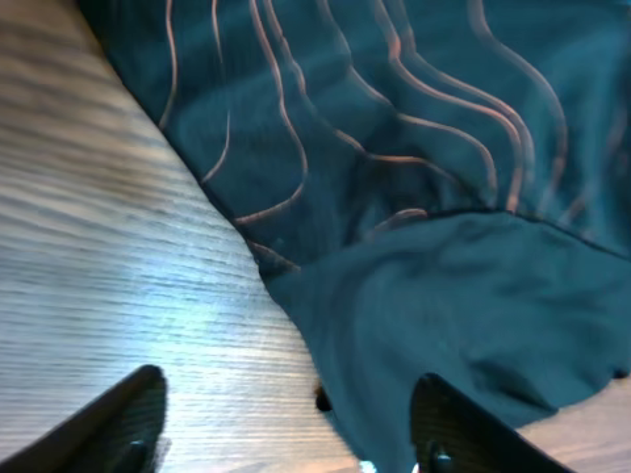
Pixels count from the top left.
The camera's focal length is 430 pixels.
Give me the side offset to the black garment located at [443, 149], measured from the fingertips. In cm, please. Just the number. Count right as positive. +5.1
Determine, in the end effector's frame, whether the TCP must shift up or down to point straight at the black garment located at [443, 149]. up
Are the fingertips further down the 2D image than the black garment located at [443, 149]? yes
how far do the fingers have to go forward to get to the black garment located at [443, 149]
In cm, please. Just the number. 6.8
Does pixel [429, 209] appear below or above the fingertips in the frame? above
